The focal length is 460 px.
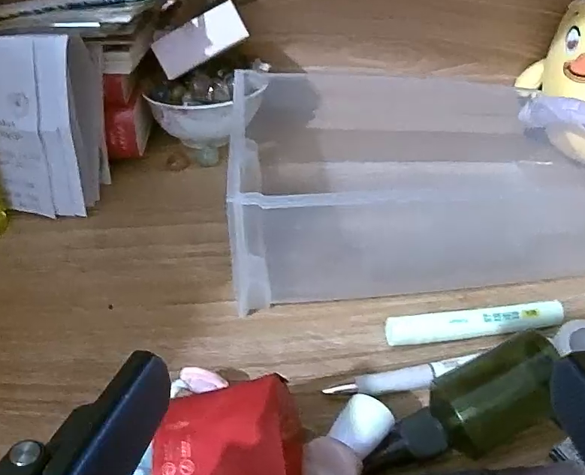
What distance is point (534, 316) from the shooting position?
0.756 ft

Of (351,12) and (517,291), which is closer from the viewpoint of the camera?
(517,291)

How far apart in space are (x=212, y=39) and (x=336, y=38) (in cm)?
13.9

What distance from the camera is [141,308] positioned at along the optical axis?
0.251 meters

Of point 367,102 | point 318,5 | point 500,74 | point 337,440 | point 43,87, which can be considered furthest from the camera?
point 500,74

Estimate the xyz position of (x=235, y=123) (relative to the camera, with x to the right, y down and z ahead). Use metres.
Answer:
(-0.033, -0.064, 0.254)

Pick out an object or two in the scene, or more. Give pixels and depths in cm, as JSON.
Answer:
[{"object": "bowl", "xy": [196, 115], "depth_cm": 33.6}]

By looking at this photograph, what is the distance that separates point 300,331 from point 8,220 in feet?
0.786

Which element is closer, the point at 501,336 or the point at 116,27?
the point at 501,336

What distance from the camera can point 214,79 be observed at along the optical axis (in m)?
0.347

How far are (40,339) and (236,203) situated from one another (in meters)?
0.142

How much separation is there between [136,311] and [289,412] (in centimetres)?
12.2

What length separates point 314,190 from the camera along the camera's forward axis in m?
0.340

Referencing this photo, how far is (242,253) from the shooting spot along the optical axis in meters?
0.219

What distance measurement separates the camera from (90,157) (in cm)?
30.5

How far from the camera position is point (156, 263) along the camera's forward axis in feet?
0.918

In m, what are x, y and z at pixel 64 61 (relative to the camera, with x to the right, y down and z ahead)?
(-0.139, -0.102, 0.238)

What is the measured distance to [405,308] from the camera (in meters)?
0.255
